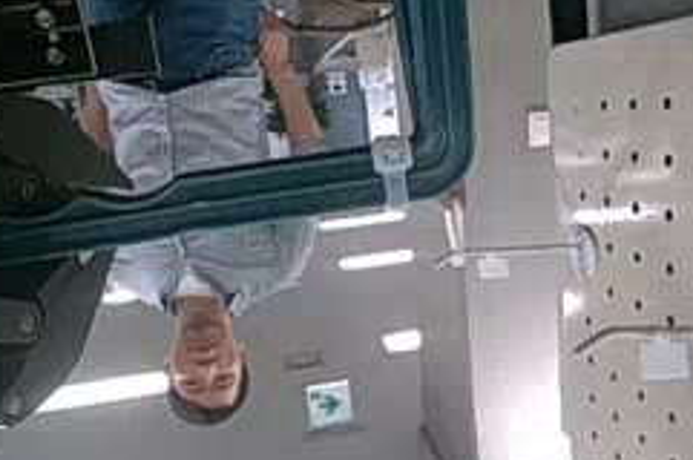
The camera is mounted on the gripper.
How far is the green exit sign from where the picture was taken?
Somewhere near 349.4 cm.
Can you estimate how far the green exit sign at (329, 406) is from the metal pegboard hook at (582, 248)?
Around 326.0 cm.
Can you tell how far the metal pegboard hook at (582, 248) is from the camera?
Estimated at 41.5 cm.
